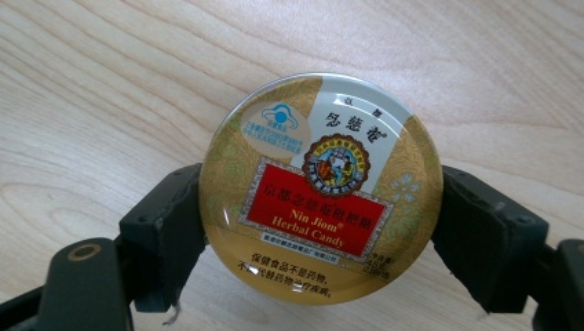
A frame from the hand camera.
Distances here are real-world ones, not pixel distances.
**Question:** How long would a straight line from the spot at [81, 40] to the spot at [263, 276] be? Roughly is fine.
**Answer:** ~4 in

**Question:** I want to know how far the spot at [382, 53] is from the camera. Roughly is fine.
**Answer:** ~4 in

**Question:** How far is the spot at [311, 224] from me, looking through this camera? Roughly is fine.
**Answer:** ~3 in

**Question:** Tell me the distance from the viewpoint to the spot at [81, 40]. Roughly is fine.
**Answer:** ~4 in

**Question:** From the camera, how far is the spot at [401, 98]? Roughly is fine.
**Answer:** ~5 in

